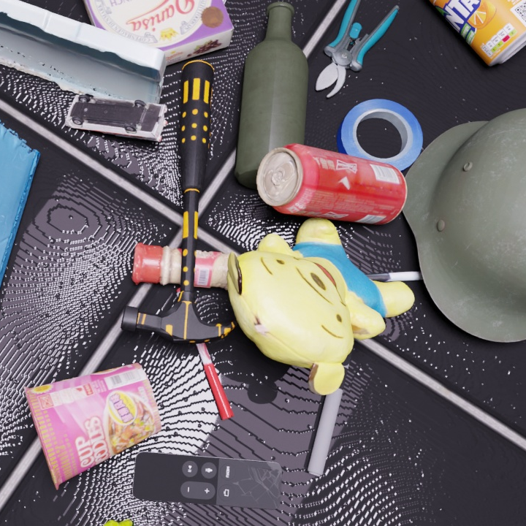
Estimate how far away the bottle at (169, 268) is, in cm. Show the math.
Opposite edges: (133, 263), (228, 268)
Real size parallel to the image plane ≈ 9.8 cm
Size in pixels = √((228 − 133)² + (268 − 263)²) = 95 px
Focal length ≈ 670 px
Depth = focal length × real size ÷ size in pixels = 670 × 9.8 ÷ 95 = 69.1 cm
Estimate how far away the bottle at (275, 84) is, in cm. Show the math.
Opposite edges: (273, 3), (255, 188)
Real size parallel to the image plane ≈ 20.2 cm
Size in pixels = √((273 − 255)² + (188 − 3)²) = 186 px
Depth = focal length × real size ÷ size in pixels = 670 × 20.2 ÷ 186 = 72.8 cm
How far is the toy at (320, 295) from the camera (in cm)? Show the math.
Opposite edges: (229, 254), (346, 358)
Real size parallel to the image plane ≈ 14.8 cm
Size in pixels = √((346 − 229)² + (358 − 254)²) = 157 px
Depth = focal length × real size ÷ size in pixels = 670 × 14.8 ÷ 157 = 63.2 cm
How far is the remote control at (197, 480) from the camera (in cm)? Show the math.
Opposite edges: (133, 475), (280, 486)
Real size parallel to the image plane ≈ 14.5 cm
Size in pixels = √((280 − 133)² + (486 − 475)²) = 147 px
Depth = focal length × real size ÷ size in pixels = 670 × 14.5 ÷ 147 = 66.1 cm
